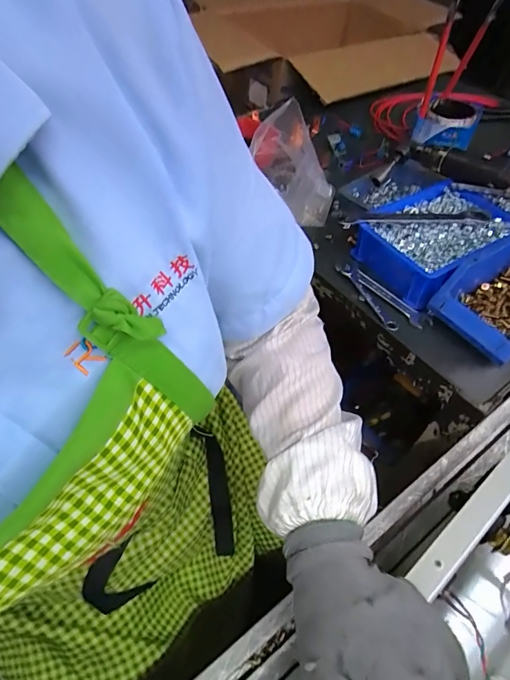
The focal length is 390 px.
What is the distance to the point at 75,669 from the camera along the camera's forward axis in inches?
16.15

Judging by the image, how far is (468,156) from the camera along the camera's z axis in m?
0.578

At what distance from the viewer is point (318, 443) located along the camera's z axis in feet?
0.941

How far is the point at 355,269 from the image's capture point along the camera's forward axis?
579 millimetres

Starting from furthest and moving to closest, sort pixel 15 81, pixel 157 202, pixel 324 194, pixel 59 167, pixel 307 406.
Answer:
1. pixel 324 194
2. pixel 307 406
3. pixel 157 202
4. pixel 59 167
5. pixel 15 81

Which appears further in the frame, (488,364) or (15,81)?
(488,364)

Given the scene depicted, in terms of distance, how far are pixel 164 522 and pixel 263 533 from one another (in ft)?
0.560

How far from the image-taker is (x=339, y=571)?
249mm

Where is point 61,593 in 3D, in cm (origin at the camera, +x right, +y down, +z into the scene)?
(-19.9, 26.0, 40.5)

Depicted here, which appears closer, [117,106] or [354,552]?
[117,106]

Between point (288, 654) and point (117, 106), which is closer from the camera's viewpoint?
point (117, 106)

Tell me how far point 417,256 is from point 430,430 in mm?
234

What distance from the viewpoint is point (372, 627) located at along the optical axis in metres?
0.215

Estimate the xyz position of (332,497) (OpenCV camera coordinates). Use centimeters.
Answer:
(5.3, 10.7, 26.9)

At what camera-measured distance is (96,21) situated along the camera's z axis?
0.161 meters

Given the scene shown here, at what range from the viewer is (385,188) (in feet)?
2.173

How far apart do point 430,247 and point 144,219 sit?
1.510 feet

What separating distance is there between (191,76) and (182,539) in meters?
0.470

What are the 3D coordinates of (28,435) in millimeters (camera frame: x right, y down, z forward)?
(-111, 47, 194)

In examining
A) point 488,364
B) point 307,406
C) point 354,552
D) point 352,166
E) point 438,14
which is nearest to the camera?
point 354,552

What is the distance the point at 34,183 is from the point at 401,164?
0.616 m

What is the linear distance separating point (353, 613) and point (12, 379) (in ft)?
0.720

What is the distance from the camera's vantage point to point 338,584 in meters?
0.240
